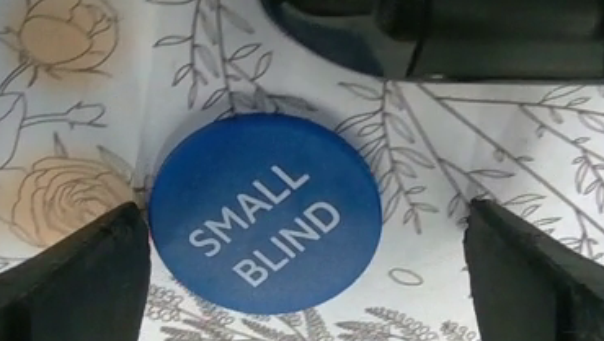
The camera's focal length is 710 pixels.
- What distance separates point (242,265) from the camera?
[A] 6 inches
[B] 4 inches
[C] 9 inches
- A
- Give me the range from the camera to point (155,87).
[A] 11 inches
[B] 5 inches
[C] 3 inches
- B
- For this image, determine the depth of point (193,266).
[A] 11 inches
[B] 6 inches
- B
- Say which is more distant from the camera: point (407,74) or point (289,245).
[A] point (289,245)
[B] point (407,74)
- A
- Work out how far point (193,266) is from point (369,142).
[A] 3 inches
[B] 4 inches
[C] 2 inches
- C
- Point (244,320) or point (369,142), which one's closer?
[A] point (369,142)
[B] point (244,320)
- A
